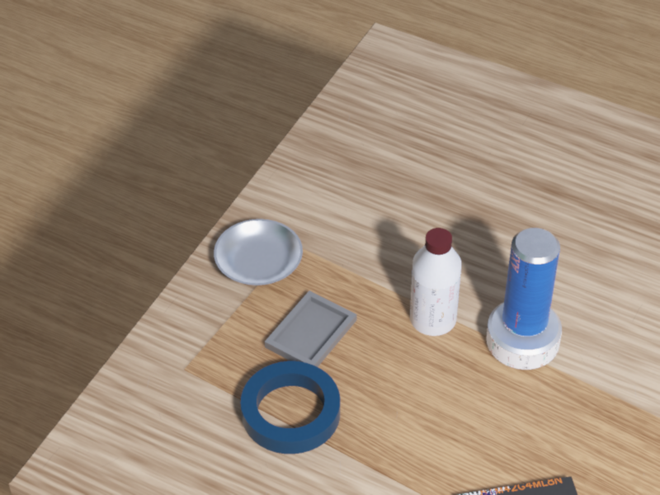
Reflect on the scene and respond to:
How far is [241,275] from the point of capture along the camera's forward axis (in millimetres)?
1868

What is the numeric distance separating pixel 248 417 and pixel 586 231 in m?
0.511

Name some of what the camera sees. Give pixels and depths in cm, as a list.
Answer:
- bottle [435, 285]: 174.3 cm

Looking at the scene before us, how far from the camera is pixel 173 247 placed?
10.129 feet

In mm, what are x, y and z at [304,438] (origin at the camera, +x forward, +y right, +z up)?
(1684, -28, -209)

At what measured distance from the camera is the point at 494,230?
1925 millimetres

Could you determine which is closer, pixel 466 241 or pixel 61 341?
pixel 466 241

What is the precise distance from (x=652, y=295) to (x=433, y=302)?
28.4cm

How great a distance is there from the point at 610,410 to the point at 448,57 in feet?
2.052

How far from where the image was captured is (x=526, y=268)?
167.5 centimetres

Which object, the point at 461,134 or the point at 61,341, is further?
the point at 61,341

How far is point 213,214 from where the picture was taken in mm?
3149

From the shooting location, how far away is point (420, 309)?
1.785m

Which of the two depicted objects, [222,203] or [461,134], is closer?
[461,134]

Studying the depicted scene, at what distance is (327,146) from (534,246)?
0.437m

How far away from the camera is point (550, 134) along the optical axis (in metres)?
2.040

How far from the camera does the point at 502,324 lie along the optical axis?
1.776 m

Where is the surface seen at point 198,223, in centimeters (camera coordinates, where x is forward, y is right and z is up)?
(313.2, -26.8, 4.9)
